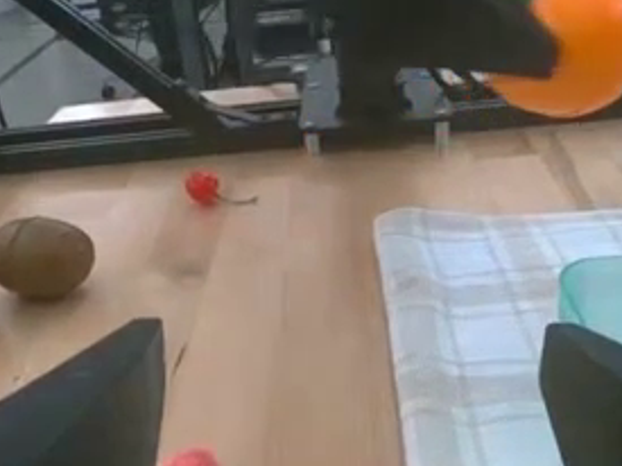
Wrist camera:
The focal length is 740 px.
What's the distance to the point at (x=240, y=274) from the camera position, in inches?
About 17.9 inches from the camera.
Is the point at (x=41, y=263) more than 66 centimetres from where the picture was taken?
No
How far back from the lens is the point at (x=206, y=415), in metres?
I'd estimate 0.344 metres.
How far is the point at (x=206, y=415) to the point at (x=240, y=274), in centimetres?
Straight line: 12.6 centimetres.
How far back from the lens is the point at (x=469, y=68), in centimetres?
Around 26.4 centimetres.
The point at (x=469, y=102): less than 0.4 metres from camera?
No
